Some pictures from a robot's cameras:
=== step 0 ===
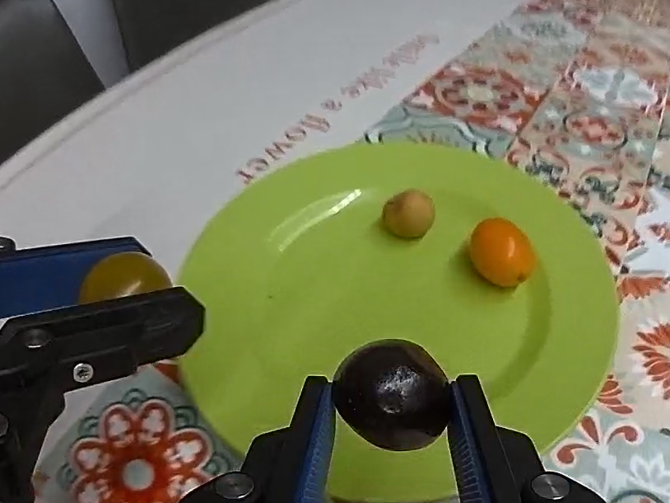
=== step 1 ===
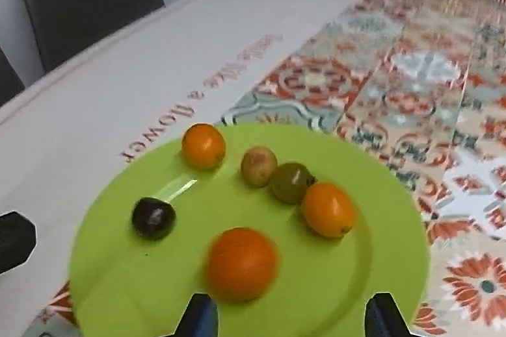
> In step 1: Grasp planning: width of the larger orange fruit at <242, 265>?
4 cm
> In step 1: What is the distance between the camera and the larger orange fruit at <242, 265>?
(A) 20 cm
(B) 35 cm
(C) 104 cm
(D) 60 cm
A
